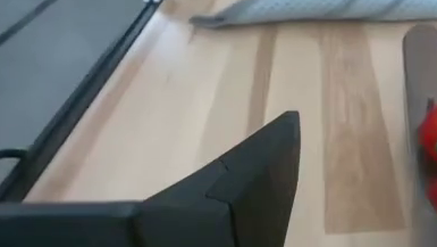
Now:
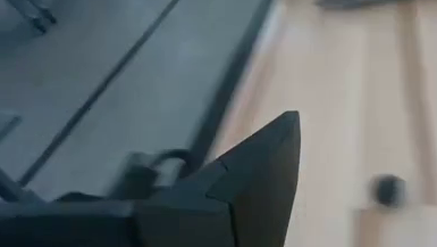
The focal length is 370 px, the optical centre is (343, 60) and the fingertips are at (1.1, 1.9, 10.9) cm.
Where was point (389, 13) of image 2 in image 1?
[255, 37]
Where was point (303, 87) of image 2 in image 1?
[163, 94]
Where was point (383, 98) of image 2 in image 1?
[230, 109]
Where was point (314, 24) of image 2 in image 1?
[186, 39]
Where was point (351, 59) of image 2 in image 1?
[211, 74]
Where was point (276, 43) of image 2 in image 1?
[145, 53]
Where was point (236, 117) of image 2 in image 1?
[88, 120]
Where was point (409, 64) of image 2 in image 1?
[259, 82]
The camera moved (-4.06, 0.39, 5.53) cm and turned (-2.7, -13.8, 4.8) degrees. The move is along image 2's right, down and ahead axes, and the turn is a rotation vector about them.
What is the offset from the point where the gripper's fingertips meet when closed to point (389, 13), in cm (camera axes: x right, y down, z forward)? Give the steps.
Same point in image 1: (255, 37)
Lens distortion: small
Corrected for the turn = (255, 37) rotated by (2.7, 13.8, -4.8) degrees = (343, 24)
Parallax in x = 343 - 389 = -46 px
Pixels from centre = 343 - 343 = 0 px
Depth = (focal length · move right - pixels from centre · move ahead) / parallax = (370 · (-4.06) - 0 · 5.53) / (-46) = (-1502.2 - 0) / (-46) = -1502.2 / (-46) = 32.7 cm
Right of the camera = (x - centre x) · depth / focal length = (389 - 343) · 32.7 / 370 = 4.1 cm
Down from the camera = (y - centre y) · depth / focal length = (13 - 60) · 32.7 / 370 = -4.2 cm
Offset = (right, down, depth) - fingertips = (4.1, -4.2, 32.7) - (1.1, 1.9, 10.9) = (3.0, -6.1, 21.8) cm
Between the fingers? no
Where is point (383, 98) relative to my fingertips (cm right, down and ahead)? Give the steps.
Same point in image 1: (230, 109)
Lens distortion: small
Corrected for the turn = (230, 109) rotated by (2.7, 13.8, -4.8) degrees = (326, 95)
Parallax in x = 326 - 383 = -57 px
Pixels from centre = 326 - 343 = -17 px
Depth = (focal length · move right - pixels from centre · move ahead) / parallax = (370 · (-4.06) - (-17) · 5.53) / (-57) = (-1502.2 - (-94.01)) / (-57) = -1408.19 / (-57) = 24.7 cm
Right of the camera = (x - centre x) · depth / focal length = (383 - 343) · 24.7 / 370 = 2.7 cm
Down from the camera = (y - centre y) · depth / focal length = (98 - 60) · 24.7 / 370 = 2.5 cm
Offset = (right, down, depth) - fingertips = (2.7, 2.5, 24.7) - (1.1, 1.9, 10.9) = (1.6, 0.6, 13.8) cm
Between the fingers? no
